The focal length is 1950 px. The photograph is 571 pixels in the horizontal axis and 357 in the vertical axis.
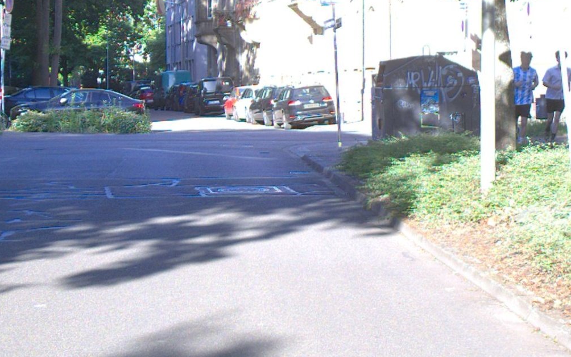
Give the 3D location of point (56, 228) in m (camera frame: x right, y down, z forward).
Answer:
(-2.43, 0.53, 20.59)

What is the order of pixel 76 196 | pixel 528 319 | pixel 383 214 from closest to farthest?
1. pixel 528 319
2. pixel 383 214
3. pixel 76 196

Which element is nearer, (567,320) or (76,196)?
(567,320)

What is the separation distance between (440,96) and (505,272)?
17.4m

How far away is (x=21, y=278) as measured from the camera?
15267 millimetres

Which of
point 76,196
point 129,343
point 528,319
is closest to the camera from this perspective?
point 129,343

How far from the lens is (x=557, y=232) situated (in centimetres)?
1534

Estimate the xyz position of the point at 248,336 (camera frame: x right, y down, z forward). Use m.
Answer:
(-0.23, 0.96, 12.04)

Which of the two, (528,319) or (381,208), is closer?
(528,319)

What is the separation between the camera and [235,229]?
2058 centimetres

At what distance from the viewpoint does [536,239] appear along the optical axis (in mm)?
15727

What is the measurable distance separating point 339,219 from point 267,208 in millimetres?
1827

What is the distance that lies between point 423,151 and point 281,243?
8.28m

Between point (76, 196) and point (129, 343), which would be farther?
point (76, 196)

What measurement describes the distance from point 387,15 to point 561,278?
5431cm

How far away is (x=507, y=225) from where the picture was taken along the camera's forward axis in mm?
18397

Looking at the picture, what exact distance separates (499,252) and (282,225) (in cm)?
473

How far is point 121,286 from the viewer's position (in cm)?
1481

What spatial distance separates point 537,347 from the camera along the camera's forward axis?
38.3 feet

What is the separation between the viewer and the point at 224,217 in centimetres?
2238

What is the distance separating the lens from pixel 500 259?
16205 mm

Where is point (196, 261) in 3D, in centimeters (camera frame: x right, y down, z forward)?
(-77, 72, 1701)

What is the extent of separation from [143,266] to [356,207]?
798cm
